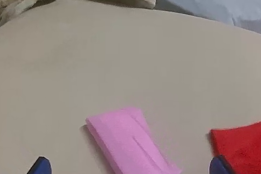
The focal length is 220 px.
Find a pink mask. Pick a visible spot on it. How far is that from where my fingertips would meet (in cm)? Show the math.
Where the fingertips would meet: pixel (130, 154), depth ~ 13.1 cm
Pink mask: pixel (131, 157), depth ~ 15.2 cm
Ahead = object depth - fingertip depth = 15.2 - 13.1 = 2.1 cm
Right of the fingertips ~ 0.1 cm
Down from the fingertips ~ 0.8 cm
Distance = sqrt(ahead**2 + right**2 + down**2) = sqrt(2.1**2 + 0.1**2 + 0.8**2) = 2.2 cm
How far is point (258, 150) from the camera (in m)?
0.170
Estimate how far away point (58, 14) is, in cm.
35.1
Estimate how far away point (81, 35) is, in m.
0.300
